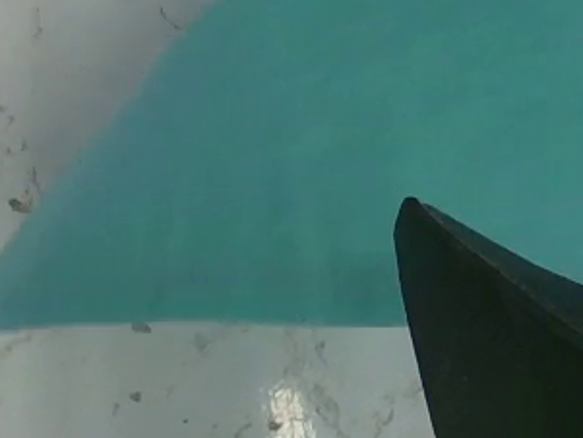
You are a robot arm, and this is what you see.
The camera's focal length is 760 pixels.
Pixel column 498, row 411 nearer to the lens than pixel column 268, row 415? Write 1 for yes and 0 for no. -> 1
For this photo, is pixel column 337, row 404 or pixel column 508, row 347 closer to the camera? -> pixel column 508, row 347
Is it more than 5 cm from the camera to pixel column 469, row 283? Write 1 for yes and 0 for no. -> 1
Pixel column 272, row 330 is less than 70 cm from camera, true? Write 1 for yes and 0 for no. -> 1
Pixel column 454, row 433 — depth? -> 12.8 cm
